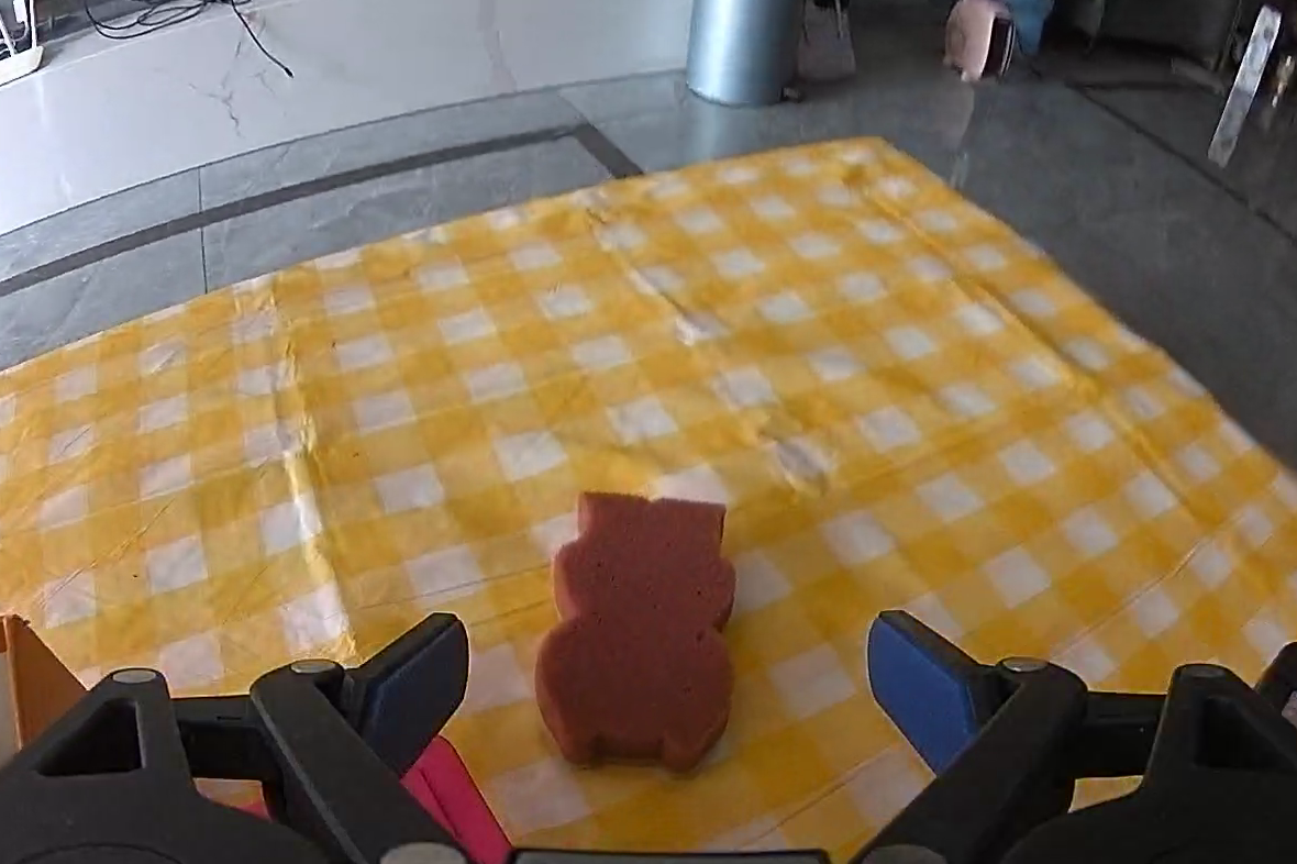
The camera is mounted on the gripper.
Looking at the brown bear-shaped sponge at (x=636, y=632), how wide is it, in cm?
Approximately 6.5 cm
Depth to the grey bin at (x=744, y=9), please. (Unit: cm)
Approximately 150.9 cm
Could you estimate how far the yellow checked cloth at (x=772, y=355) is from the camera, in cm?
Approximately 46.2 cm
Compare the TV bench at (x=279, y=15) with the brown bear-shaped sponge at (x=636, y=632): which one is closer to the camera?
The brown bear-shaped sponge
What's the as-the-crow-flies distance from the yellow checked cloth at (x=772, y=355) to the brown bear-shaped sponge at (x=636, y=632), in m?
Approximately 0.212 m
